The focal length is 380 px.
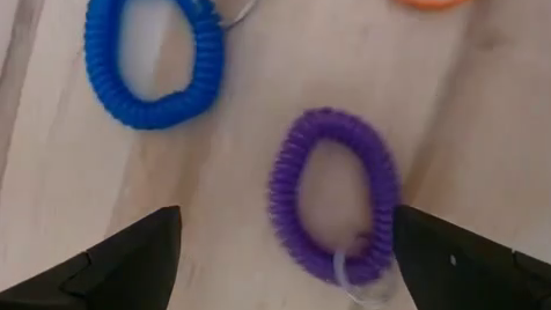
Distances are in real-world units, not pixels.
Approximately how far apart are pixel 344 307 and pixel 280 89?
0.08m

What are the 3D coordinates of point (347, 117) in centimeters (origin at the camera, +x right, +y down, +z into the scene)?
(2.3, -1.2, 12.2)

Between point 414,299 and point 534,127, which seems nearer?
point 414,299

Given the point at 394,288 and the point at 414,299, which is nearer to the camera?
the point at 414,299

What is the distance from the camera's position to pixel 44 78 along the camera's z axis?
0.418 ft

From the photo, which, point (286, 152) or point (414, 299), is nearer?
point (414, 299)

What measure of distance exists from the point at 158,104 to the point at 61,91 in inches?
1.48

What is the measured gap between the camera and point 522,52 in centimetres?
12.3

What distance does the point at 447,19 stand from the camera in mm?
122

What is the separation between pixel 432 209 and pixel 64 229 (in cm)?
13.1

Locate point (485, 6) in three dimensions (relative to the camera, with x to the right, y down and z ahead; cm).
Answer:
(6.6, -4.7, 12.1)

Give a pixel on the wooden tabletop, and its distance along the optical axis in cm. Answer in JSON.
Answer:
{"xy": [530, 98], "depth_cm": 12.4}

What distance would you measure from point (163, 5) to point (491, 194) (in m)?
0.13

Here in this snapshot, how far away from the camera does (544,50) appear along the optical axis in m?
0.12

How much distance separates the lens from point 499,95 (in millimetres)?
124

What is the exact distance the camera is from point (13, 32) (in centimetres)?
12.6

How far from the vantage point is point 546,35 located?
0.400 ft

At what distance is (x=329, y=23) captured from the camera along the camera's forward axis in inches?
4.84
